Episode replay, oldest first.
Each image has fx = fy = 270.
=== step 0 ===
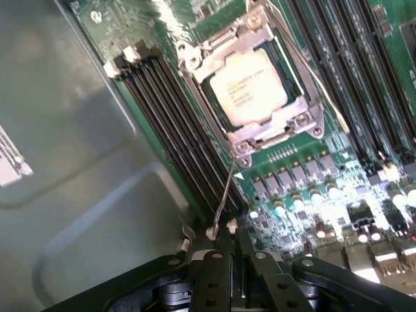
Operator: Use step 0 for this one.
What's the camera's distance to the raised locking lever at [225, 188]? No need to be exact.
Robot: 22 centimetres
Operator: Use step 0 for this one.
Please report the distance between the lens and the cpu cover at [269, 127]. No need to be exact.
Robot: 18 centimetres
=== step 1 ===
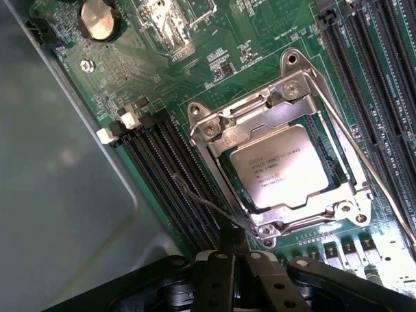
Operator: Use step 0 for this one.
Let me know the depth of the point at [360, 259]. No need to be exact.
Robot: 19 centimetres
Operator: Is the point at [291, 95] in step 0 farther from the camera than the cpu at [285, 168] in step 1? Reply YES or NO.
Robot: YES
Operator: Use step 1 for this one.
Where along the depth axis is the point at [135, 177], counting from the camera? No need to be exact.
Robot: 18 centimetres
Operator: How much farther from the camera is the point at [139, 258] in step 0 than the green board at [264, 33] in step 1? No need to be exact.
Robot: 4 centimetres
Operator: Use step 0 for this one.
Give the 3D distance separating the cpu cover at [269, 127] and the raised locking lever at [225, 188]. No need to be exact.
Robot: 6 centimetres
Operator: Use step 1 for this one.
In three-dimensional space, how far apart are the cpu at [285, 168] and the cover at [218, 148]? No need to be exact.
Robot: 4 centimetres
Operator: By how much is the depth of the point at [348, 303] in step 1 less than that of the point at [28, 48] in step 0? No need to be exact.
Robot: 8 centimetres
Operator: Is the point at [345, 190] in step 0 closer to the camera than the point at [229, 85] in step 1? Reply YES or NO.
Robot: NO
